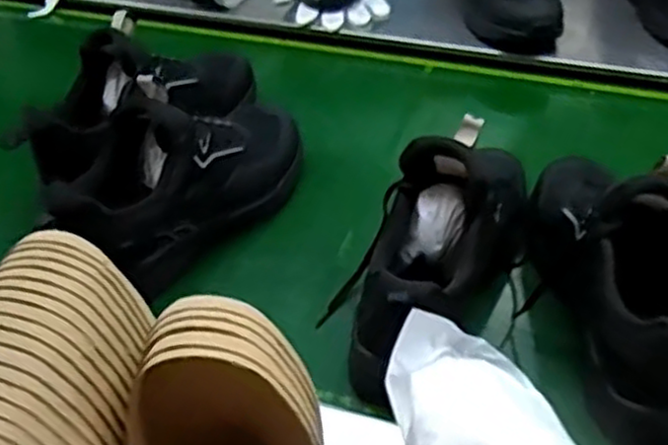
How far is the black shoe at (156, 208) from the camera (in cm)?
68.6
